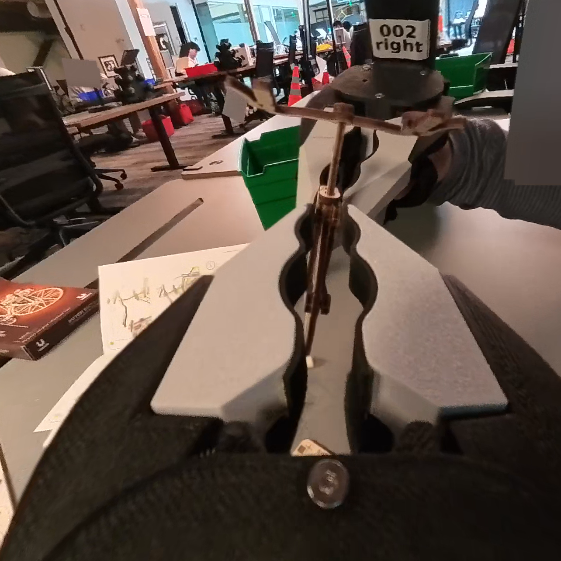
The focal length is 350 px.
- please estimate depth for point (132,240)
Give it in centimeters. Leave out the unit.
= 61.1
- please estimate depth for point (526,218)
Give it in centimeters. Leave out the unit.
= 27.9
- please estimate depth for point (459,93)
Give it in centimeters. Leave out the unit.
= 86.6
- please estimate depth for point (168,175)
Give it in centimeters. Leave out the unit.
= 358.0
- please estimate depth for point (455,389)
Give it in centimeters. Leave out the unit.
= 6.5
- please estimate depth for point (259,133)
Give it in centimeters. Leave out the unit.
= 107.1
